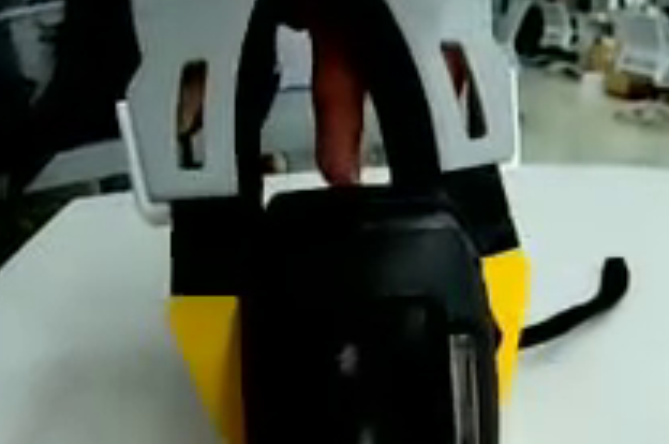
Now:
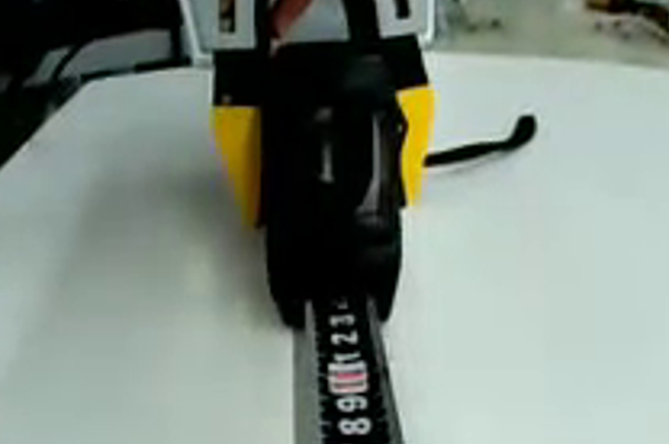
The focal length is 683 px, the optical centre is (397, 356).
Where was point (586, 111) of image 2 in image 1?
[658, 228]
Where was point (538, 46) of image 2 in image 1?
[565, 143]
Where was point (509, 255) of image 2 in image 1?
out of view
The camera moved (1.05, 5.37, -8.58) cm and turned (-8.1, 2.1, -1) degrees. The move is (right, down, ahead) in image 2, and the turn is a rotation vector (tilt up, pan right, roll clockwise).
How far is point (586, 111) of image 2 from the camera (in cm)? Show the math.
In image 1: (658, 228)
Lens distortion: too large to triangulate
Depth: about 42.9 cm
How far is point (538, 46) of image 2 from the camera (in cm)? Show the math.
In image 1: (565, 143)
Lens distortion: too large to triangulate
Depth: about 345.4 cm
